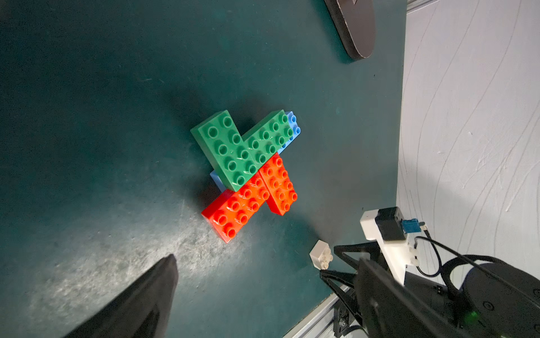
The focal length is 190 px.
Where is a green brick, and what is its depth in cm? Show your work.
Pixel: (220, 141)
Edges: (207, 118), (246, 181)
Span in pixels = √((246 - 207)² + (181 - 118)²) = 74 px
Physical span ≈ 6.0 cm
Depth = focal length × physical span / span in pixels = 190 × 6.0 / 74 = 15.4 cm
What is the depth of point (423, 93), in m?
0.58
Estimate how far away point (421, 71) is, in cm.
58.7
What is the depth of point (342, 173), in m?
0.37
